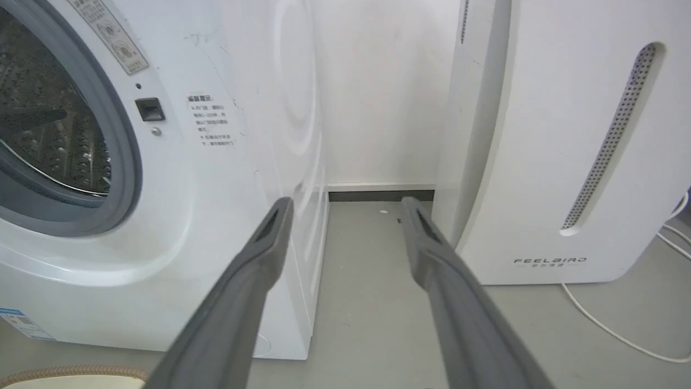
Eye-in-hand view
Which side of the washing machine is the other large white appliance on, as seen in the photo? It is to the right of the washing machine, across a gap of bare floor.
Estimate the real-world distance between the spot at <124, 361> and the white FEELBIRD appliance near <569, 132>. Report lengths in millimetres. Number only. 874
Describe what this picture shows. Two gripper fingers point toward a gap of grey floor between a white front-loading washing machine on the left and a white appliance with a slotted vent on the right, with a pale wall behind.
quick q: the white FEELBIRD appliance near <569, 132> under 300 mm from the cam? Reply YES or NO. NO.
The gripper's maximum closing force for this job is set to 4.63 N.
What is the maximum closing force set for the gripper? The maximum closing force is set to 4.63 N.
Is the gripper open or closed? It is open.
